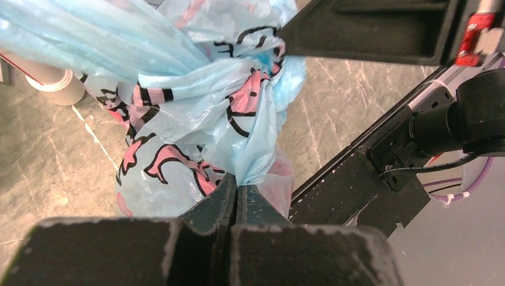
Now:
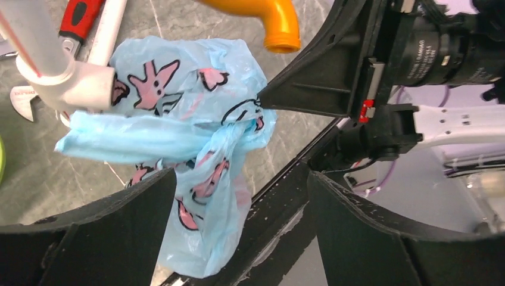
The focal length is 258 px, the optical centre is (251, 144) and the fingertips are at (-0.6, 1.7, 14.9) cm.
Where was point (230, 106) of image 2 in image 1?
[247, 25]
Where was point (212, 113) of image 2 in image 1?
[221, 27]
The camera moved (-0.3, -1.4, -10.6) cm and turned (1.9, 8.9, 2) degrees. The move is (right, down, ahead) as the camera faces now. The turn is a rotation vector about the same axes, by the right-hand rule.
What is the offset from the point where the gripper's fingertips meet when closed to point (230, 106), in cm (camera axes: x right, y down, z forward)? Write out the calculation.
Match in image 1: (247, 25)
Lens distortion: small
With the camera's turn undone = (247, 25) rotated by (-1.9, -8.9, -2) degrees = (203, 34)
Disparity in y = 34 - 106 = -72 px
Pixels from centre = 34 - 144 = -110 px
Depth = (focal length · move down - pixels from centre · move ahead) / disparity = (258 · (-1.4) - (-110) · (-10.6)) / (-72) = (-361.2 - 1166) / (-72) = -1527.2 / (-72) = 21.2 cm
Right of the camera = (x - centre x) · depth / focal length = (230 - 251) · 21.2 / 258 = -1.7 cm
Down from the camera = (y - centre y) · depth / focal length = (106 - 144) · 21.2 / 258 = -3.1 cm
From the fingertips = (right, down, depth) - fingertips = (-1.7, -3.1, 21.2) - (-0.6, 1.7, 14.9) = (-1.1, -4.8, 6.3) cm
Between the fingers? no
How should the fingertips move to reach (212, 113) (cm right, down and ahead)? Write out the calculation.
Match in image 1: (221, 27)
Lens distortion: small
With the camera's turn undone = (221, 27) rotated by (-1.9, -8.9, -2) degrees = (176, 35)
Disparity in y = 35 - 113 = -78 px
Pixels from centre = 35 - 144 = -109 px
Depth = (focal length · move down - pixels from centre · move ahead) / disparity = (258 · (-1.4) - (-109) · (-10.6)) / (-78) = (-361.2 - 1155.4) / (-78) = -1516.6 / (-78) = 19.4 cm
Right of the camera = (x - centre x) · depth / focal length = (212 - 251) · 19.4 / 258 = -2.9 cm
Down from the camera = (y - centre y) · depth / focal length = (113 - 144) · 19.4 / 258 = -2.3 cm
From the fingertips = (right, down, depth) - fingertips = (-2.9, -2.3, 19.4) - (-0.6, 1.7, 14.9) = (-2.3, -4.0, 4.5) cm
Between the fingers? no
